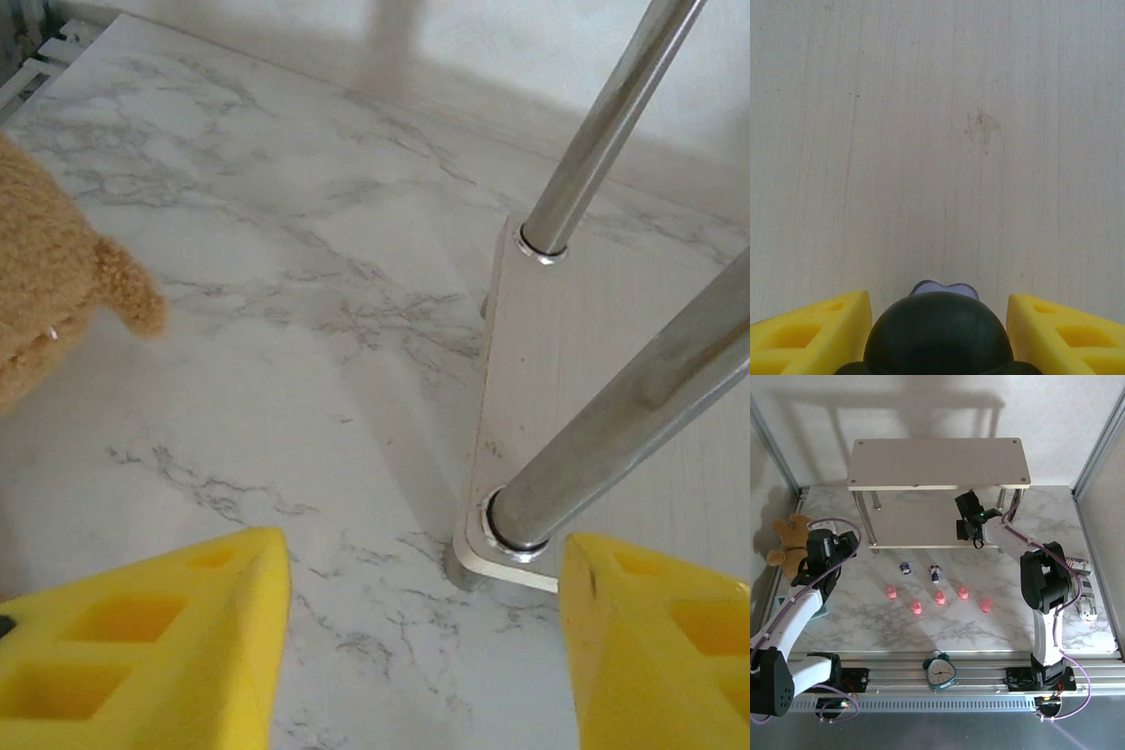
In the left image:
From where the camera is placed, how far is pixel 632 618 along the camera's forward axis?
0.208ft

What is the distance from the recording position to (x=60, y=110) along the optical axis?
398 mm

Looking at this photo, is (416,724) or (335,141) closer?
(416,724)

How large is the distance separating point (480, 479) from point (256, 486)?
0.110m

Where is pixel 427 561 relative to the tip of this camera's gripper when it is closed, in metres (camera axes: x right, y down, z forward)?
(0.017, 0.059, 0.193)

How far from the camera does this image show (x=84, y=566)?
261 millimetres

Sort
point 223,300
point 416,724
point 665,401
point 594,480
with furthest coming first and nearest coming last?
point 223,300
point 416,724
point 594,480
point 665,401

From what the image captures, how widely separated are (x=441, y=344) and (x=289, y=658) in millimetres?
185

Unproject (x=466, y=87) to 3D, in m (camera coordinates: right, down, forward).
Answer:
(0.068, -0.213, 0.448)

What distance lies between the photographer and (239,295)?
0.348 metres

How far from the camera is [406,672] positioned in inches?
10.27

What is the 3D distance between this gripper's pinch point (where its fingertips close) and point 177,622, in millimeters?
41

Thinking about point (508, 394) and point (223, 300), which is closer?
point (508, 394)

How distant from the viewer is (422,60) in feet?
1.438

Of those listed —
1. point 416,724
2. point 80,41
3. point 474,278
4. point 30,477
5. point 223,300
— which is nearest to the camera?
point 416,724

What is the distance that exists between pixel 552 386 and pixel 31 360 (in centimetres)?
21.8

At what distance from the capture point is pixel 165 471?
0.288m

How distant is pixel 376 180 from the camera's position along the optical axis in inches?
16.60

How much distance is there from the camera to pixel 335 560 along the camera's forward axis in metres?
0.281

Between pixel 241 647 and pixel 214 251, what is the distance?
31.6cm

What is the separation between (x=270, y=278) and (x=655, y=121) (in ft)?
0.996

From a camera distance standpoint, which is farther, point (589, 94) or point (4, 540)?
point (589, 94)

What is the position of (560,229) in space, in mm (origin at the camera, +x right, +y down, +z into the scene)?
(94, -74, 305)

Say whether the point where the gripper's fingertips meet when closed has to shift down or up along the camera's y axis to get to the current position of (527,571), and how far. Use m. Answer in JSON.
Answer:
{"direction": "down", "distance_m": 0.045}

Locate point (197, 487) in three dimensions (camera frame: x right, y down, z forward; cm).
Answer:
(-8.1, 5.2, 28.7)

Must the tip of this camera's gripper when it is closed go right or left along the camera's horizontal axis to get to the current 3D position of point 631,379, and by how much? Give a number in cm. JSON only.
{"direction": "right", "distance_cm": 5.6}

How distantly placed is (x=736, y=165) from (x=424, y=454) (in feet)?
1.124
